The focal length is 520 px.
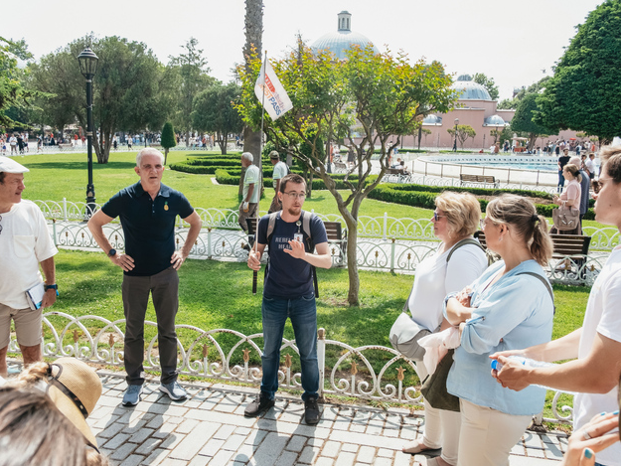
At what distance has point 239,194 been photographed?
18784mm

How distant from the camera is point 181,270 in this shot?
29.9 ft

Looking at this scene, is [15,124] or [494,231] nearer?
[494,231]

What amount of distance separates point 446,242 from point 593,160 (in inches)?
872

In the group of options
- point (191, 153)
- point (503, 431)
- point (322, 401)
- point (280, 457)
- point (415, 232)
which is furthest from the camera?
point (191, 153)

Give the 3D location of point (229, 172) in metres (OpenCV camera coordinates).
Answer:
(-4.00, -2.97, 25.56)

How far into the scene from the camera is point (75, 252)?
33.6ft

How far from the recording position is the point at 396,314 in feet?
22.9

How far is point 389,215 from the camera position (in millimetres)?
15686

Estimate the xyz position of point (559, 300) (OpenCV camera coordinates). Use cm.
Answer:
(368, 100, 789)

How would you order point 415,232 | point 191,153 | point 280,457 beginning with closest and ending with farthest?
point 280,457 → point 415,232 → point 191,153

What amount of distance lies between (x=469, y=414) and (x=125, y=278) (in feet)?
9.79

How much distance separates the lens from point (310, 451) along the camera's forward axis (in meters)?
3.79

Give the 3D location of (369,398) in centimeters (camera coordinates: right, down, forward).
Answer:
(50, 142, 449)

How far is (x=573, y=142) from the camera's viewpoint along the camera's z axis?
208ft

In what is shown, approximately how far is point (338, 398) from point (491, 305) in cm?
239

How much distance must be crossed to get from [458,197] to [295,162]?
18836mm

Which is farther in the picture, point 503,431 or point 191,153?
point 191,153

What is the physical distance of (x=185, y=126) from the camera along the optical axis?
184 ft

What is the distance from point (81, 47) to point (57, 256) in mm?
28059

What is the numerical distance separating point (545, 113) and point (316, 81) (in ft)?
110

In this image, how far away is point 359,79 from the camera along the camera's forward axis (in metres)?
6.95

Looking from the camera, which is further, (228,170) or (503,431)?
(228,170)
